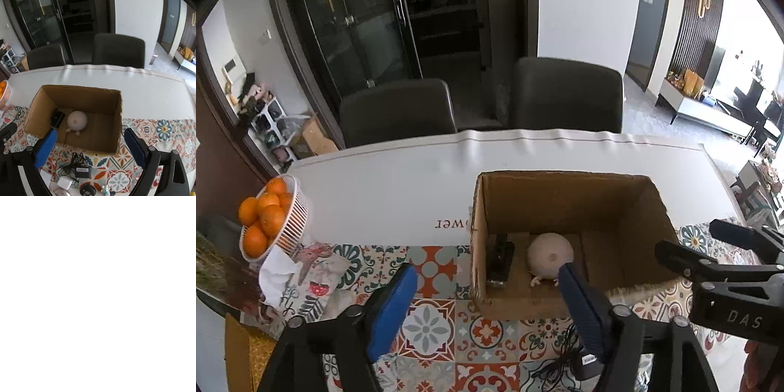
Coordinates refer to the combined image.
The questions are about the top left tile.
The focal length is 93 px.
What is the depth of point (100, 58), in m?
0.607
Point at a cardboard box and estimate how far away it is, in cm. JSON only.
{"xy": [73, 96], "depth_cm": 27.0}
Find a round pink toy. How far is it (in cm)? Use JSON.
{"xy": [77, 120], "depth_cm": 30.3}
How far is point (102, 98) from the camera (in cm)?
24.8
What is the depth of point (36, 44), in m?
1.232
